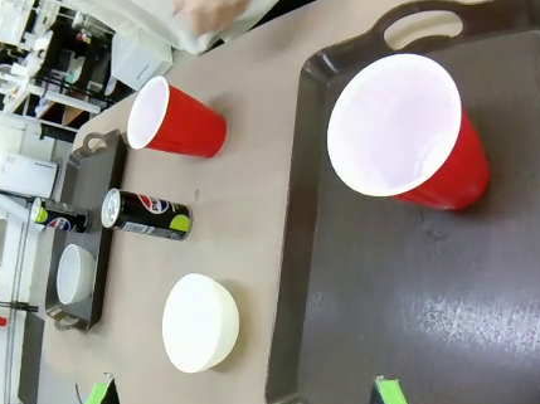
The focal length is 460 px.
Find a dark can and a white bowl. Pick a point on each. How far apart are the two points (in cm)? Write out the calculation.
Dark can: at (134, 213), depth: about 56.7 cm
White bowl: at (200, 315), depth: about 51.2 cm
Difference in the image plane: about 15.2 cm
Depth difference = 56.7 - 51.2 = 5.5 cm
Total distance = sqrt(difference in the image plane^2 + depth difference^2) = sqrt(15.2^2 + 5.5^2) = 16.2 cm
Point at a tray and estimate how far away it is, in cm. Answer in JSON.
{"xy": [95, 170], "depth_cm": 91.0}
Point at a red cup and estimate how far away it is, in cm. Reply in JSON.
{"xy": [170, 122], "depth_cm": 53.3}
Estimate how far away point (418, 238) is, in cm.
36.3
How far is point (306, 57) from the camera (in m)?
0.50
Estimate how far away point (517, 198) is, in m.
0.30
